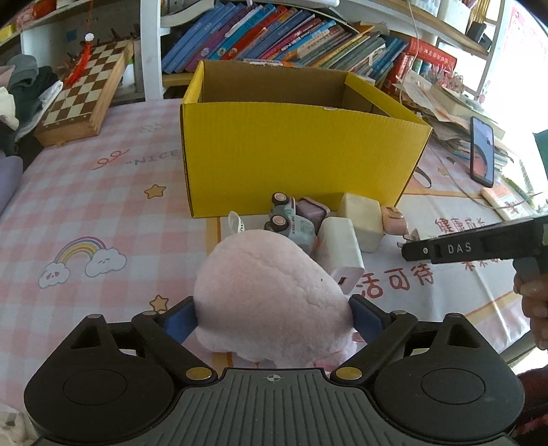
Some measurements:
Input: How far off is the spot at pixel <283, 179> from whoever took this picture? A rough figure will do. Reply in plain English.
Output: Somewhere near 231 mm.
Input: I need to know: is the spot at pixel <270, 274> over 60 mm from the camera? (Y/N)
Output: Y
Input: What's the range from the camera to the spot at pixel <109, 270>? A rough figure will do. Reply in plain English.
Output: Approximately 195 mm.
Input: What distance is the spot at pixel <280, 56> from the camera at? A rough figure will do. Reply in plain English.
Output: That's 520 mm.
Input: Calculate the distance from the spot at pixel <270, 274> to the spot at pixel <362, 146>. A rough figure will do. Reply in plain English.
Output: I get 159 mm.
